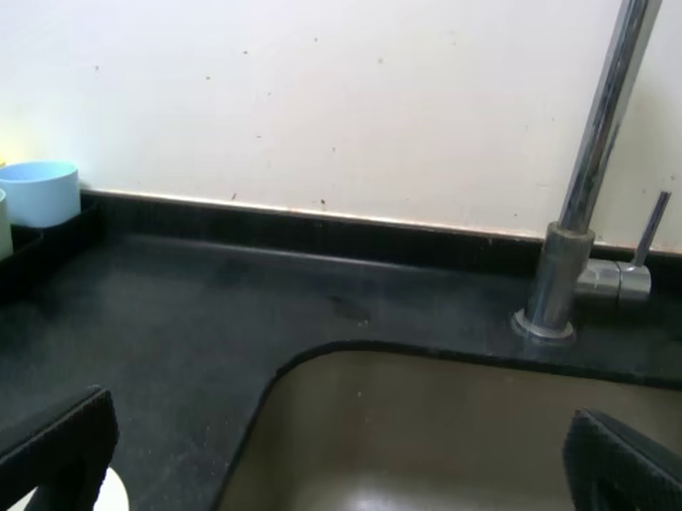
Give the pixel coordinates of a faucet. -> (593, 171)
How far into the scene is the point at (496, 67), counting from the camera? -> 42.6 cm
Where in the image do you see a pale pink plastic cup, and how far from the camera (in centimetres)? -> I can't find the pale pink plastic cup in this picture.
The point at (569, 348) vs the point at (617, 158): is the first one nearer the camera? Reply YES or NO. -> YES
